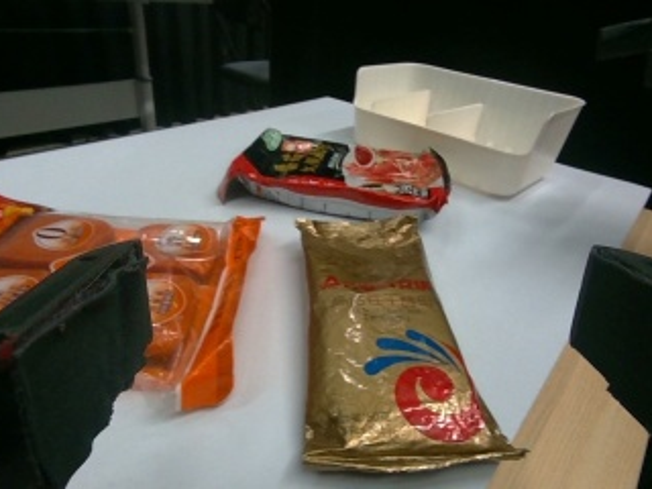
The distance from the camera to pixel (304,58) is 58.3 inches.
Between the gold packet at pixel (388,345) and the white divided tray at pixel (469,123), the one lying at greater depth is the white divided tray.
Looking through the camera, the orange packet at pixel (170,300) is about 9.6 inches away.
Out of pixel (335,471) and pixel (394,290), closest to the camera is pixel (335,471).
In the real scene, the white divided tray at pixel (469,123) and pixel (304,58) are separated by 42.3 inches, point to point.
